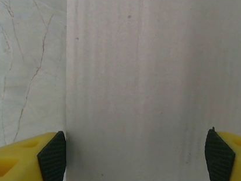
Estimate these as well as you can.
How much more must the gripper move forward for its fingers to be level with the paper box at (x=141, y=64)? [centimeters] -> About 3.8 centimeters along the axis.
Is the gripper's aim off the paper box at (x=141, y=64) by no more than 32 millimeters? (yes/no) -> yes
